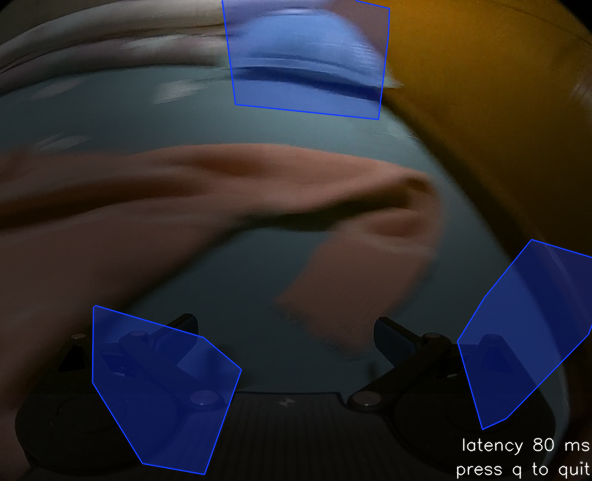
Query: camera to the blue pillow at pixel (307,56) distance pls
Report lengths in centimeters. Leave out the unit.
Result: 55.4
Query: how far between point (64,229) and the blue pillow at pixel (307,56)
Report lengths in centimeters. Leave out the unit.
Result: 64.7
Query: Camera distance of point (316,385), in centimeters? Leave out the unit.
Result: 16.9
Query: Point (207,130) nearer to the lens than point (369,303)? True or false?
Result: False.
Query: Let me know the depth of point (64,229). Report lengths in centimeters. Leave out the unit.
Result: 18.8
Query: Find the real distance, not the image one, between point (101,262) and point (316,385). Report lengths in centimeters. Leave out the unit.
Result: 18.7
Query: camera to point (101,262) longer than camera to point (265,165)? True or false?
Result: False.
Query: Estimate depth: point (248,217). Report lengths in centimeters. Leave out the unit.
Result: 25.2
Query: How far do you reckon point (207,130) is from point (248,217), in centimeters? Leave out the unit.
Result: 19.7
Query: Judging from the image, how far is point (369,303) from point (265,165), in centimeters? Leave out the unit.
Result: 16.8
